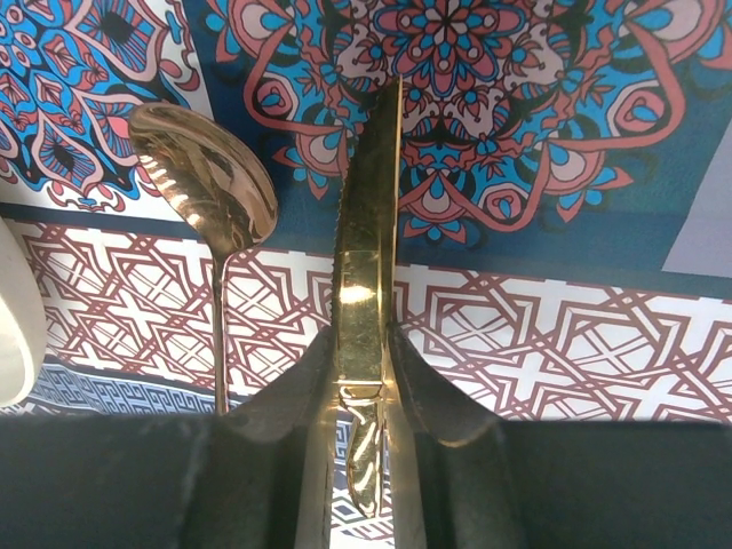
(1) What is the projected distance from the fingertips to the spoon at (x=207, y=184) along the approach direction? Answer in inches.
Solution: 0.2 in
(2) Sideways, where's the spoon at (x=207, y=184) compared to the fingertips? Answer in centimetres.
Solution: Left by 3.8 cm
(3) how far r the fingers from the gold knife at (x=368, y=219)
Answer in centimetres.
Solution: 4.7 cm
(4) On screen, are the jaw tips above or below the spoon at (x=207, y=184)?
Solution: Below
